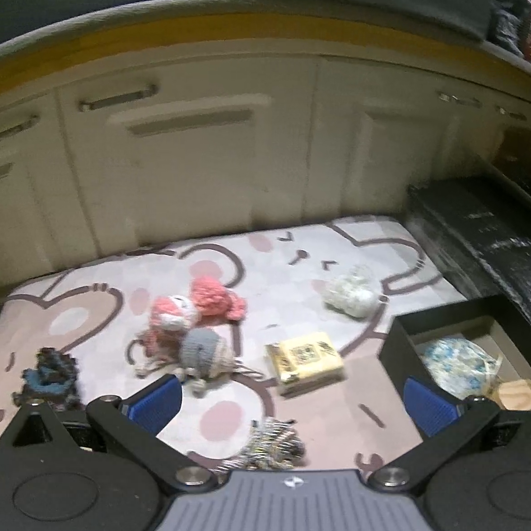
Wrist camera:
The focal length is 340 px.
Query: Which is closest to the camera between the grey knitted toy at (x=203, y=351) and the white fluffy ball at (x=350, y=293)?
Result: The grey knitted toy is nearer.
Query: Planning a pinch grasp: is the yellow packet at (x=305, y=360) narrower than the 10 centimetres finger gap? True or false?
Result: True.
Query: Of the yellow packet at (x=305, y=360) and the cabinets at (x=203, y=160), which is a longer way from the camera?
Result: the cabinets
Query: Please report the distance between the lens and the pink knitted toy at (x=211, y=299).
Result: The camera is 39.6 centimetres from the pink knitted toy at (x=211, y=299).
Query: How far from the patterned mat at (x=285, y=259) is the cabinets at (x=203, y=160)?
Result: 19.4 centimetres
